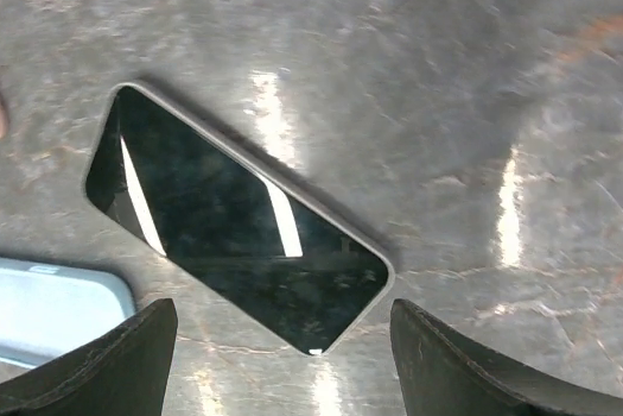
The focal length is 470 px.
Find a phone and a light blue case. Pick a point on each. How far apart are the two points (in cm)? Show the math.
Phone: pixel (170, 178), depth ≈ 20.9 cm
Light blue case: pixel (36, 312), depth ≈ 29.2 cm
Gap in the image plane ≈ 12.9 cm
Depth gap = 29.2 - 20.9 = 8.3 cm
Distance = sqrt(gap in the image plane^2 + depth gap^2) = sqrt(12.9^2 + 8.3^2) = 15.3 cm
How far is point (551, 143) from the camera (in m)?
0.165
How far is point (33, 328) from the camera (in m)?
0.302
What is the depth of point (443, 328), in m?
0.114
